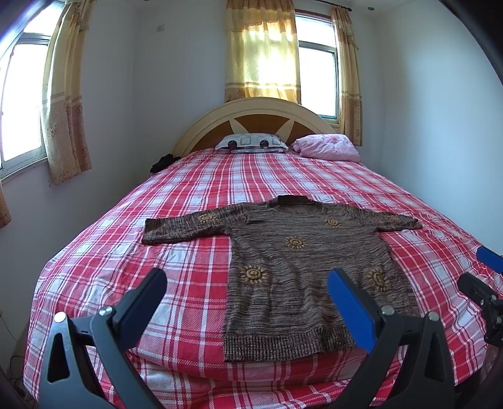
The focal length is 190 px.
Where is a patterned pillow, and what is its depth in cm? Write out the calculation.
Pixel: (240, 142)
Edge pixels: (217, 144), (283, 142)
Size in the image = √((283 − 217)² + (144 − 142)²) = 66 px
Physical size ≈ 57.3 cm
Depth = focal length × physical size ÷ size in the image = 190 × 57.3 ÷ 66 = 165.0 cm
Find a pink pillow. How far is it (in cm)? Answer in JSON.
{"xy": [330, 147], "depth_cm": 146.9}
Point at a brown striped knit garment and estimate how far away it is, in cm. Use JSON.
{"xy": [282, 314], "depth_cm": 27.5}
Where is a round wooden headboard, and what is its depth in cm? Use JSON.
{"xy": [287, 120], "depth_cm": 177.1}
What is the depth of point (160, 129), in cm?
184.7
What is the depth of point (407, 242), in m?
0.392
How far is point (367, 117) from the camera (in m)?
1.738
